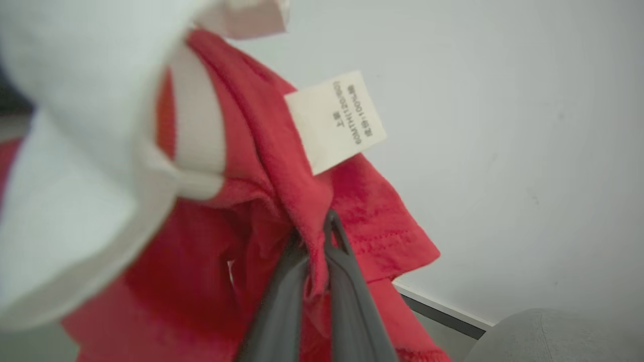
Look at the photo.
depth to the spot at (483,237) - 585mm
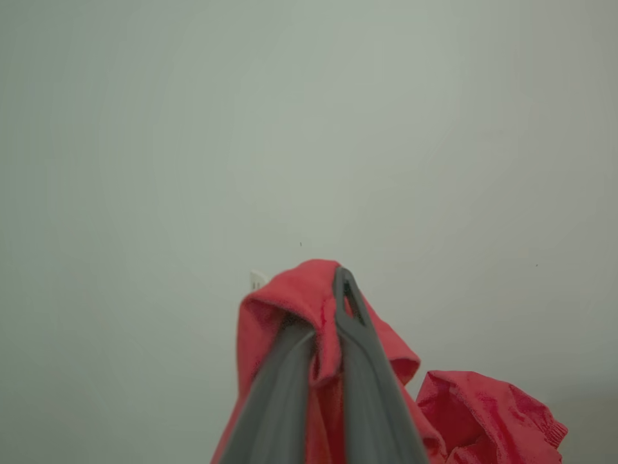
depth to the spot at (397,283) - 670mm
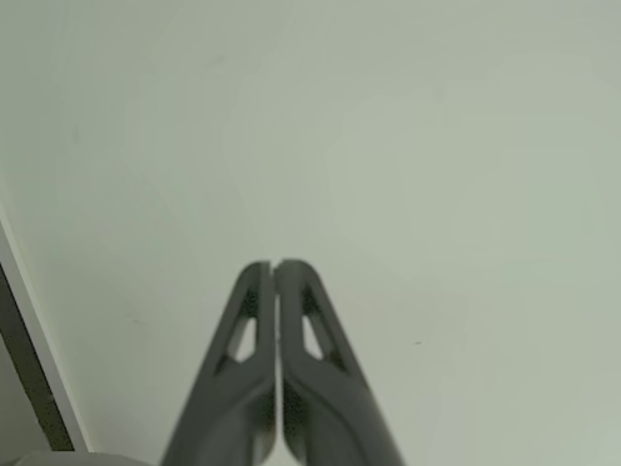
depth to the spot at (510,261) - 787mm
